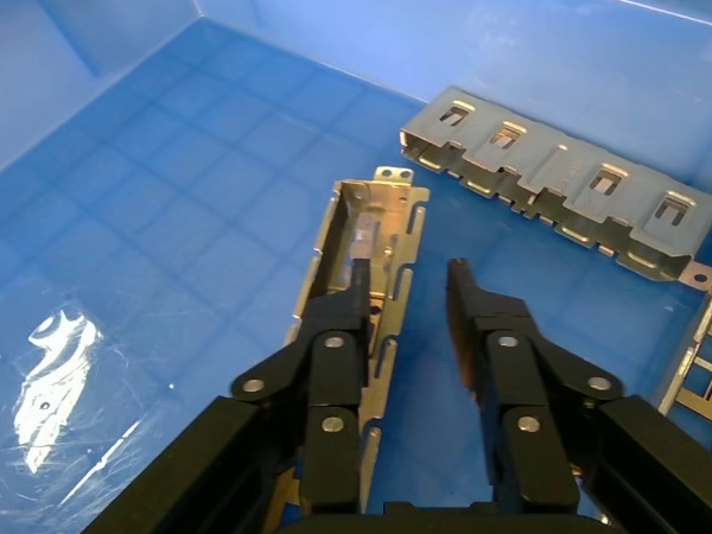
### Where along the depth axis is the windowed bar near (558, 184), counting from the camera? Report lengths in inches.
around 7.2 inches

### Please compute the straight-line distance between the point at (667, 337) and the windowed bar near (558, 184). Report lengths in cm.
around 6.4 centimetres

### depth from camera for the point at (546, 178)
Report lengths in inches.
around 7.3 inches

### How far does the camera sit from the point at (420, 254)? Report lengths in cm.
around 19.8 centimetres

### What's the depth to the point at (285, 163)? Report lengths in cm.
around 23.2 centimetres

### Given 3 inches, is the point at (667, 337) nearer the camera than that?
nope

